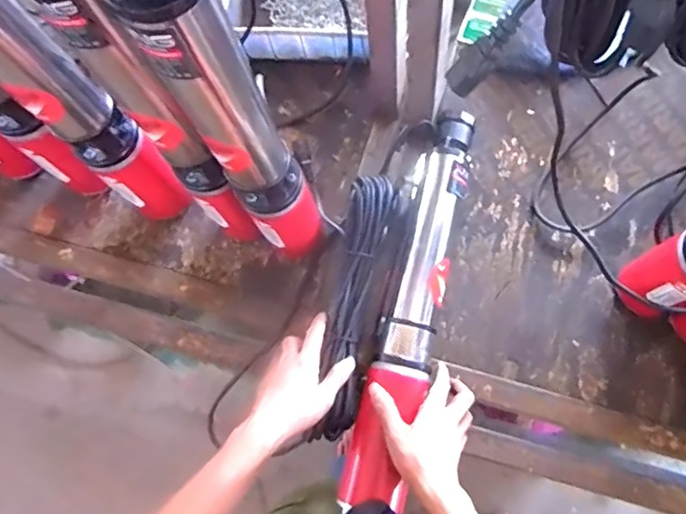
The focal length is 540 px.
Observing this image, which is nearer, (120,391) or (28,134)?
(28,134)

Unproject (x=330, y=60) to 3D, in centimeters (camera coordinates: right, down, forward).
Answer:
(-1.7, -30.8, 83.7)

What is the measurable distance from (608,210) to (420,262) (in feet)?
0.960

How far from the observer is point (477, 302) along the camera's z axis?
2.364ft

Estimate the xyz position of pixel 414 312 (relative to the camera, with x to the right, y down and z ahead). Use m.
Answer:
(0.091, 0.069, 0.666)

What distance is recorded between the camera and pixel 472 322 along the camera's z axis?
0.717 m

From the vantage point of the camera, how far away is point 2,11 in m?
0.453

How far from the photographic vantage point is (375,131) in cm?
80.3

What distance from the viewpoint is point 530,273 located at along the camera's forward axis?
72.7 cm

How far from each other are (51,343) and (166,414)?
419 millimetres

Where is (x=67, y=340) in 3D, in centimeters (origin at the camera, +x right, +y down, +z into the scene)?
(-81.0, 24.7, 168.9)

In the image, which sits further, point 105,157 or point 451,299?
point 451,299

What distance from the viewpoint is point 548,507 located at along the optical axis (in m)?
1.446

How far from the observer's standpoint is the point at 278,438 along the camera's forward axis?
1.849 feet

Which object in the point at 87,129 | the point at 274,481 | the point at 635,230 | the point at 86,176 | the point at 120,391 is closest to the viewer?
the point at 87,129

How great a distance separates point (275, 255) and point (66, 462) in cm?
131.3

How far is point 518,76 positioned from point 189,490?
701 mm

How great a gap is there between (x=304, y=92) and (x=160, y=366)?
3.419 ft

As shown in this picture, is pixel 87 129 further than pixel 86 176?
No

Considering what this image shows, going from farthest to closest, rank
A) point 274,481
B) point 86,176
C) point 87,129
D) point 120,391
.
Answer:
point 120,391, point 274,481, point 86,176, point 87,129

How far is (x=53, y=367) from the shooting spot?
1697mm

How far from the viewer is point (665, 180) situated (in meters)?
0.718

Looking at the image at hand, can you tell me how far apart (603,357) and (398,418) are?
1.011 ft
